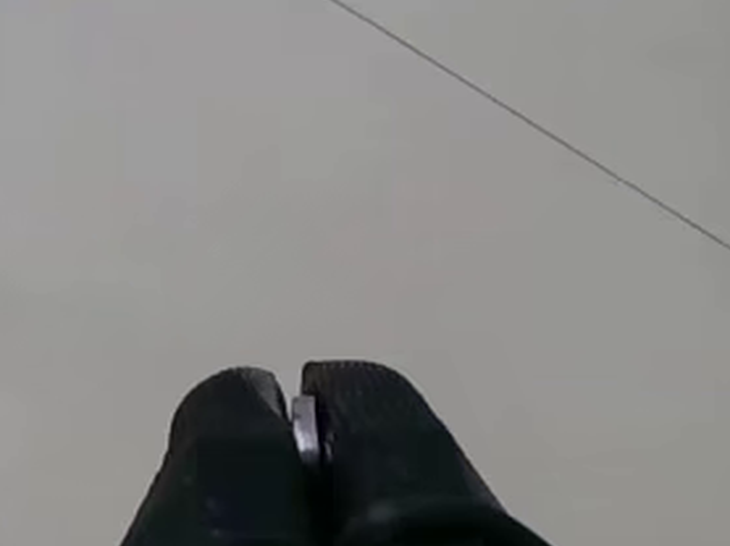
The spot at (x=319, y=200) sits 392 mm from the camera.
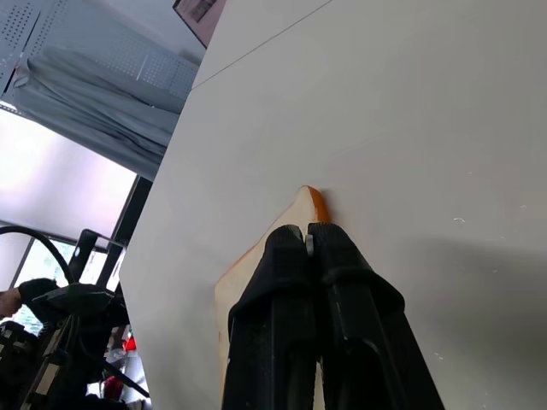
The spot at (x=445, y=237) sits 128 mm from the camera.
